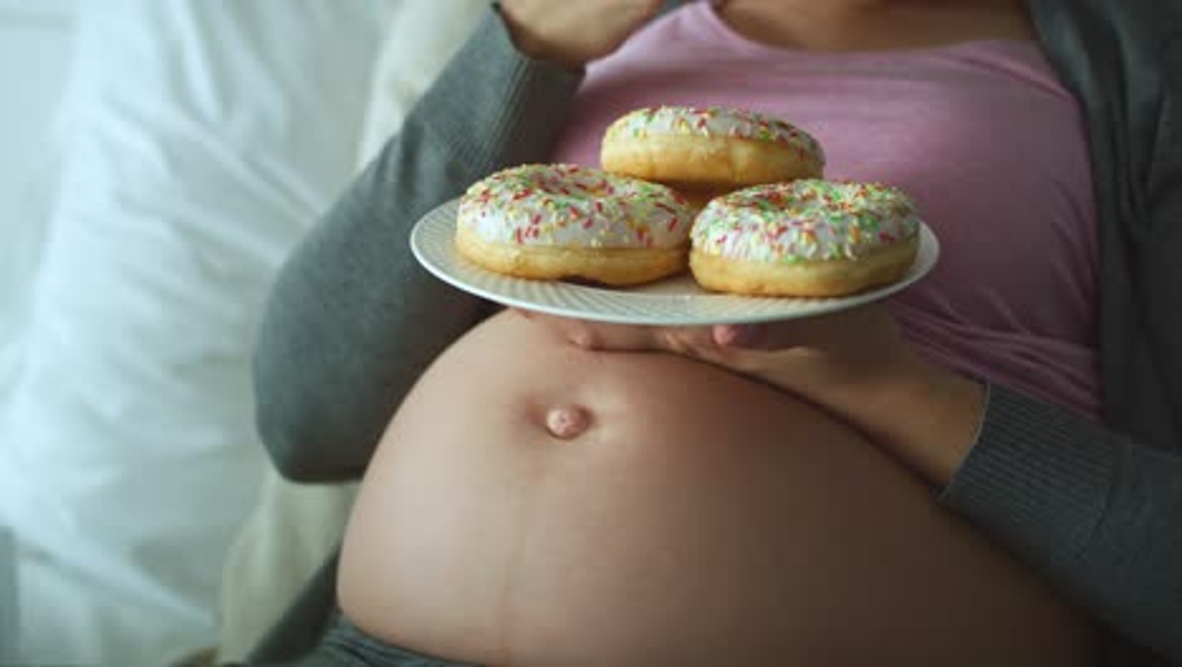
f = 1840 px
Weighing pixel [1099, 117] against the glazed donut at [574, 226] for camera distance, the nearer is the glazed donut at [574, 226].
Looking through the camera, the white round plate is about 70.3cm away.
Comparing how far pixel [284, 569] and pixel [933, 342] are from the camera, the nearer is pixel [933, 342].
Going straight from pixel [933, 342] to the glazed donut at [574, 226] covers 19.5cm.
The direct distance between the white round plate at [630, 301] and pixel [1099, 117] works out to 31.8cm.
